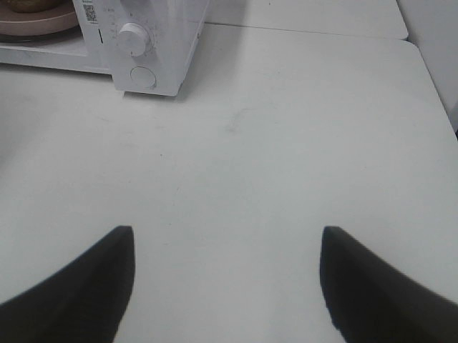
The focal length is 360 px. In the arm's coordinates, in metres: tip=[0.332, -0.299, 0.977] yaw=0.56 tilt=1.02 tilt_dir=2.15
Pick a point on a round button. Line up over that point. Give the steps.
Round button: at (142, 76)
Where the gripper would land: below the picture
Gap right in the picture ≈ -0.120 m
Gap up in the picture ≈ 0.350 m
Picture right, in the arm's axes = (cos(yaw), sin(yaw)) = (cos(0.56), sin(0.56)) = (0.847, 0.531)
Picture up, in the arm's axes = (-sin(yaw), cos(yaw)) = (-0.531, 0.847)
Move = gap right × picture right + gap up × picture up = -0.120 × (0.847, 0.531) + 0.350 × (-0.531, 0.847) = (-0.287, 0.233) m
New position = tip + move = (0.332, -0.299) + (-0.287, 0.233) = (0.045, -0.066) m
Length of the move = √((-0.287)² + 0.233²) = 0.370 m
Lined up before the move (within 0.02 m)? 0.370 ≥ 0.02, so no
